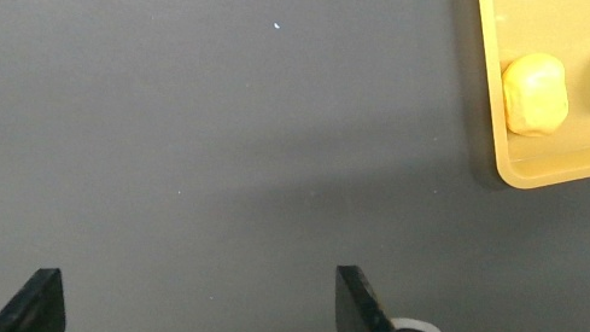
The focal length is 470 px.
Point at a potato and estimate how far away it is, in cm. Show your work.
Location: (537, 92)
Endpoints: (531, 53), (539, 134)
Span in pixels = √((539 - 531)² + (134 - 53)²) = 81 px
Real span ≈ 8.7 cm
Distance from the camera = focal length × real span / span in pixels = 470 × 8.7 / 81 = 50.5 cm
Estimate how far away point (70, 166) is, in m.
0.548
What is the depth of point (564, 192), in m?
0.555
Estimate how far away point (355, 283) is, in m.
0.136
